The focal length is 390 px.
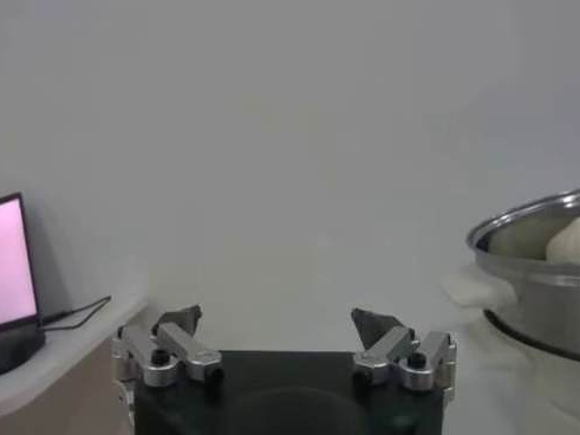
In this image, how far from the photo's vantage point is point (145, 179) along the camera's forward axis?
26.82 inches

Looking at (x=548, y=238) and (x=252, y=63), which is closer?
(x=548, y=238)

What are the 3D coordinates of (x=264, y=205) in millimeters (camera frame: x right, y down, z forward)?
(-47, -21, 677)

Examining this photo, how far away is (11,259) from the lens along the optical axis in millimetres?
657

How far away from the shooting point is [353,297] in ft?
2.253

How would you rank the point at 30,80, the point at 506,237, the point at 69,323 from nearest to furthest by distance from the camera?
the point at 506,237
the point at 69,323
the point at 30,80

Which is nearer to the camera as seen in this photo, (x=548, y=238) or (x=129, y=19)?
(x=548, y=238)

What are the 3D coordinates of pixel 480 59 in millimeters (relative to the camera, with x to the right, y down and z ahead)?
(301, -250, 636)

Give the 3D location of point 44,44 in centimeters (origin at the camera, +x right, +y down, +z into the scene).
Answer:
(-44.2, -31.1, 66.4)

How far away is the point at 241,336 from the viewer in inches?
27.69

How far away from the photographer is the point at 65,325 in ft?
1.986

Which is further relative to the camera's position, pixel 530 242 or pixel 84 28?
pixel 84 28

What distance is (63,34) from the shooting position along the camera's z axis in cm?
66.2

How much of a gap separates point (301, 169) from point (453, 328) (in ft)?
1.232

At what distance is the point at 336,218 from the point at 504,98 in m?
0.327

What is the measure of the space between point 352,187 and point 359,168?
0.110 ft

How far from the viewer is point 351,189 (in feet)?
2.192

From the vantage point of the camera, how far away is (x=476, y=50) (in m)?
0.635

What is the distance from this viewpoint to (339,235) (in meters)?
0.677

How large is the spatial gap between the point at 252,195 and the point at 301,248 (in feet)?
0.415

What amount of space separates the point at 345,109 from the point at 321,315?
0.355 m

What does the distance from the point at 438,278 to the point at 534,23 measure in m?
0.426

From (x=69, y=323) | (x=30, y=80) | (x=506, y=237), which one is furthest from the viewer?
(x=30, y=80)
